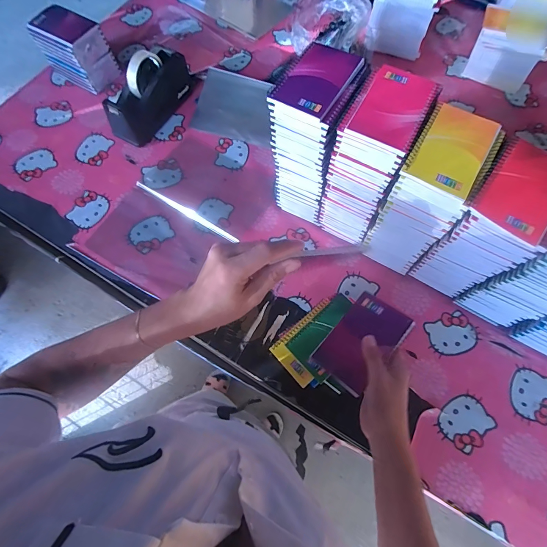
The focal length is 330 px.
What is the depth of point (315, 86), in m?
0.449
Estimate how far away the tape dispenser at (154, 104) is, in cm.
70.5
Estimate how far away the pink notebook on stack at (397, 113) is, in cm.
42.9
